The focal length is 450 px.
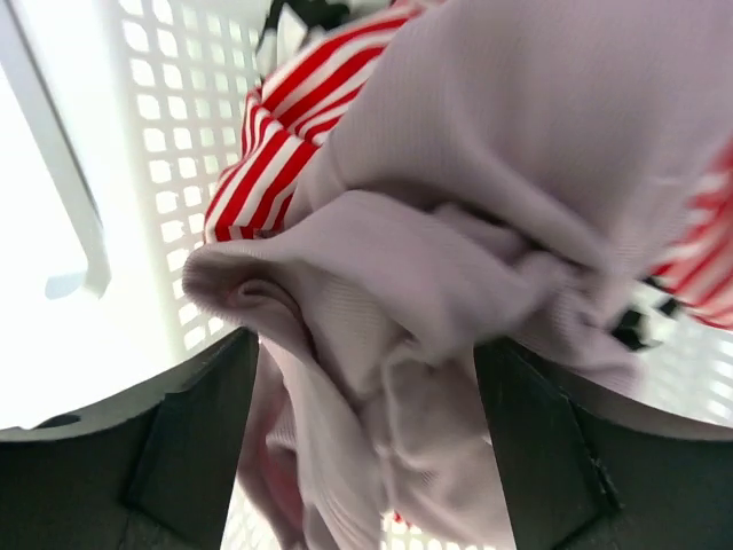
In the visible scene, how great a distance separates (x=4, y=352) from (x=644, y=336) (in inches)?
14.80

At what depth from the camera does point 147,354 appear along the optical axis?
0.275 meters

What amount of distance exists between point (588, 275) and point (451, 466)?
0.076m

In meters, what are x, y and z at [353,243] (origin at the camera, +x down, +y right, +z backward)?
(-0.008, -0.004, -0.103)

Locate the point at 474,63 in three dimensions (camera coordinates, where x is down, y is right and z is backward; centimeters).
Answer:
(-4.4, 2.1, -9.1)

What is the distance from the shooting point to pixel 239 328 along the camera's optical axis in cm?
14.1

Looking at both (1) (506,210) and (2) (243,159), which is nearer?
(1) (506,210)

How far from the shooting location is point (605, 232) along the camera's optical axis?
106 millimetres

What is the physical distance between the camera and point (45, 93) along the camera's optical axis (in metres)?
0.227

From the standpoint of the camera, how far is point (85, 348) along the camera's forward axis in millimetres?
277

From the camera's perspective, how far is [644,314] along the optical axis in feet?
0.709

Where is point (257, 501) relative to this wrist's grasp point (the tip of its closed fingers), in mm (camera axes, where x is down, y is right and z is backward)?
(71, -45, -32)

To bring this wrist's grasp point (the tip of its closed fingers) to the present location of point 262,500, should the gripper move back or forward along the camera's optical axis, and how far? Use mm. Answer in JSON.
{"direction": "forward", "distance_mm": 32}

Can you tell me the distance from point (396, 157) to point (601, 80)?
0.144 ft

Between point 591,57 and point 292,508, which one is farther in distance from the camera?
point 292,508

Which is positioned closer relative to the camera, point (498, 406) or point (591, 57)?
point (591, 57)

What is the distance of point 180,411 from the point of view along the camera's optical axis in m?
0.089

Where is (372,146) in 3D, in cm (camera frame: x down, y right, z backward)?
(-3.0, 0.0, -10.1)

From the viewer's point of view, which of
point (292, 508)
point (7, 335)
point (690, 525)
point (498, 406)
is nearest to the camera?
point (690, 525)

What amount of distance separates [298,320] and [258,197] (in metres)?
0.040

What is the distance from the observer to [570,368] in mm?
123

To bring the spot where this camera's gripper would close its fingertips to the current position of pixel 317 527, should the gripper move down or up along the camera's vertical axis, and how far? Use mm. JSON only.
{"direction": "down", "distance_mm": 70}

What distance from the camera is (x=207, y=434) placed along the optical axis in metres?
0.104

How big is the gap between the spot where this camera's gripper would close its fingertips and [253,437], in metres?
0.077

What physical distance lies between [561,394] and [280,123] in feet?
0.361

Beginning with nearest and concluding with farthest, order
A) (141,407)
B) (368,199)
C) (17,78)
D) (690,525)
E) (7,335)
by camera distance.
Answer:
(690,525) < (141,407) < (368,199) < (17,78) < (7,335)
